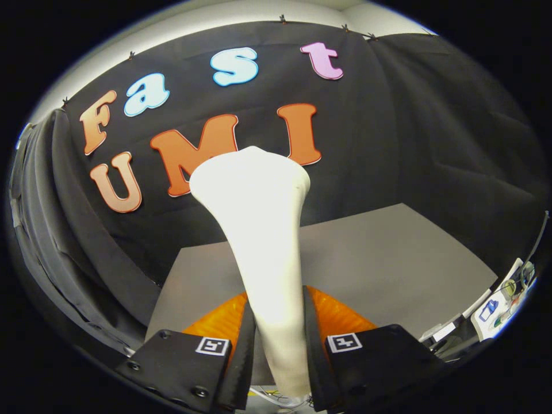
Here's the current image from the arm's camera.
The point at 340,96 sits 0.774 m from the camera.
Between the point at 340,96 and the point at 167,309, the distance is 1.130 m.
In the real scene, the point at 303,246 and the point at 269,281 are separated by 0.209 m, point to point.
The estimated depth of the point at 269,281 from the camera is 0.109 m.
